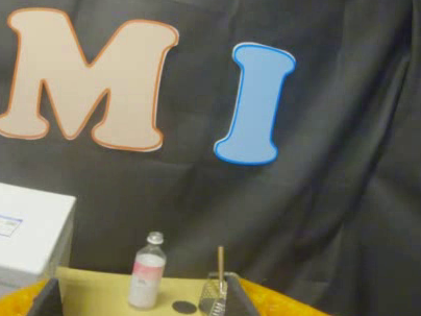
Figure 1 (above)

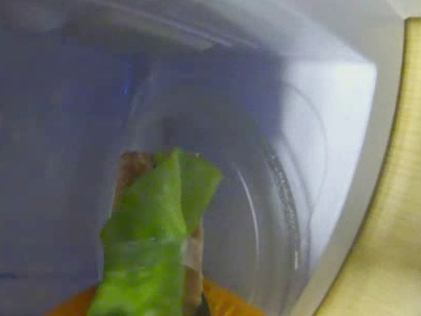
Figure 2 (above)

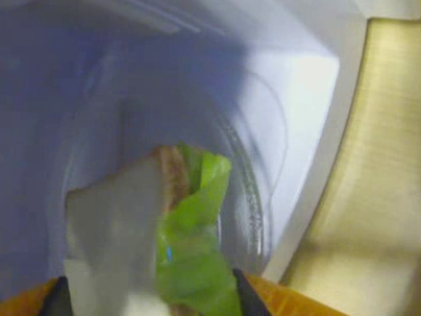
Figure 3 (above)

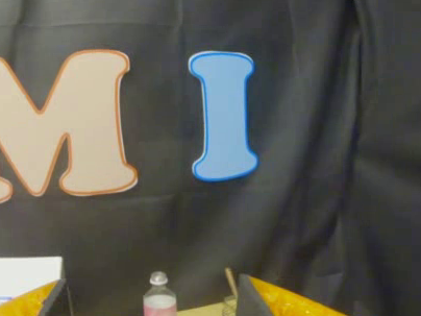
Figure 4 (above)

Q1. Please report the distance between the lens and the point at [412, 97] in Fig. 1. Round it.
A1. Roughly 0.82 metres from the viewpoint.

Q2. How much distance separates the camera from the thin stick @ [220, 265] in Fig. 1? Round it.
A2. Close to 0.68 metres.

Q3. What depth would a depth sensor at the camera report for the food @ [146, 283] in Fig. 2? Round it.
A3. About 0.10 metres.

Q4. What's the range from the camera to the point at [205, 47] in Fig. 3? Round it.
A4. Maybe 0.20 metres.

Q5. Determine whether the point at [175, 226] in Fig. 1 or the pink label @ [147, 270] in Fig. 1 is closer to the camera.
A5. That would be the pink label @ [147, 270] in Fig. 1.

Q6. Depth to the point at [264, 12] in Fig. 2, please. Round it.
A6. Around 0.10 metres.

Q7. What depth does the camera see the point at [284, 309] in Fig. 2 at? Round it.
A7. Close to 0.16 metres.

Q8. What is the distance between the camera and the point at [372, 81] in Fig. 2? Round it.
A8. 0.14 metres or so.

